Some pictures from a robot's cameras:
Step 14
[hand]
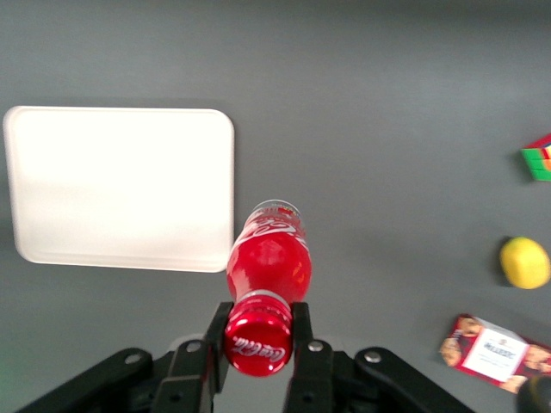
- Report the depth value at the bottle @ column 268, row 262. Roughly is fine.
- Around 176 mm
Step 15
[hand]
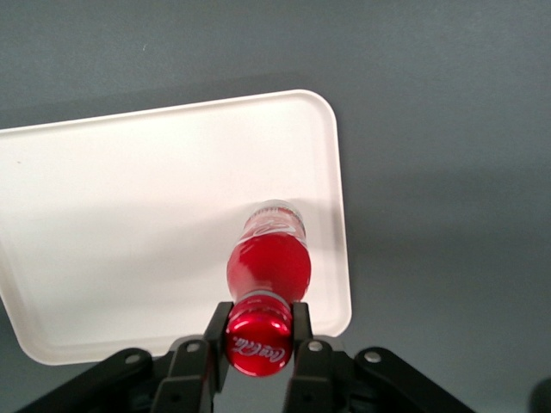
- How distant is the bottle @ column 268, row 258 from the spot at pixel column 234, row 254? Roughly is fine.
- Around 26 mm
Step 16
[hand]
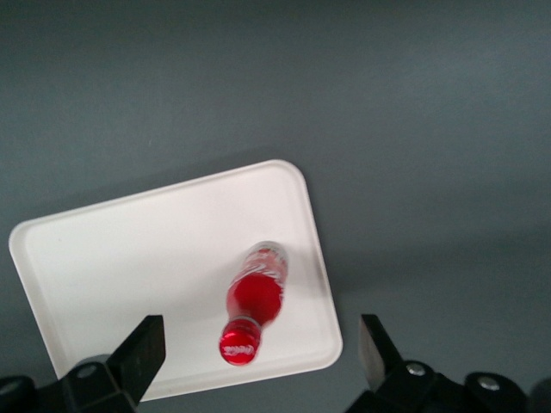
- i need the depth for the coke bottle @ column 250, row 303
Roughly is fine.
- Around 259 mm
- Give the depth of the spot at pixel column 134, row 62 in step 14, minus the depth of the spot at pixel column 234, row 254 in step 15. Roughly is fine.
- 329 mm
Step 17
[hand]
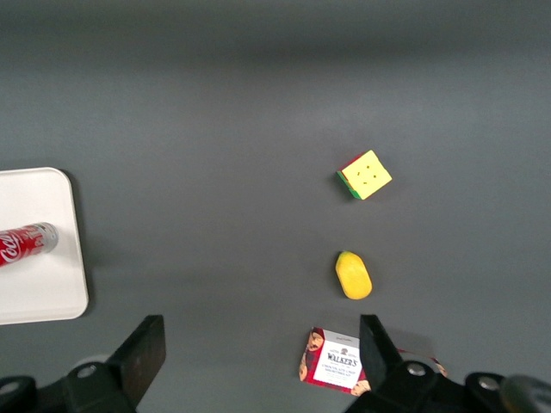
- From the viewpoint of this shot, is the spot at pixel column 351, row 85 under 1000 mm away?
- Yes
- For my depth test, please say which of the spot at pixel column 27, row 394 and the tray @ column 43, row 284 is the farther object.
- The tray @ column 43, row 284
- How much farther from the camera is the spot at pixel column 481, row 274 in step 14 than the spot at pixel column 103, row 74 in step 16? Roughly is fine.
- 168 mm
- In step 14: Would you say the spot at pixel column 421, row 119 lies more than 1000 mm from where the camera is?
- No
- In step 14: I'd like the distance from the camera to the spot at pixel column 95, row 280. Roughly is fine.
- Around 586 mm
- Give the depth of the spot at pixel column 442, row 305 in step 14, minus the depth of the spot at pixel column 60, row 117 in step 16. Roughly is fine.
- 170 mm
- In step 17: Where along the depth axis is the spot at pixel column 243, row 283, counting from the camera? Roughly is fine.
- Around 586 mm
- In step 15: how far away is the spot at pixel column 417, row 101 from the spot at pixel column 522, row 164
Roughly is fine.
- Around 126 mm
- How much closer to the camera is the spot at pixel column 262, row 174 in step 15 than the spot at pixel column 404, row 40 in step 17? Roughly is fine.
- 213 mm
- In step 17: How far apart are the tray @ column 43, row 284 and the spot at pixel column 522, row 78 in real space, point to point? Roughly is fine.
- Around 899 mm
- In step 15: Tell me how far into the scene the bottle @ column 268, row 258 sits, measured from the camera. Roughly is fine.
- Around 179 mm
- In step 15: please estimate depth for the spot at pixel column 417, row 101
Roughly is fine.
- Around 313 mm
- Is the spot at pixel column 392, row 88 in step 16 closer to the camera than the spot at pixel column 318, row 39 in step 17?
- Yes
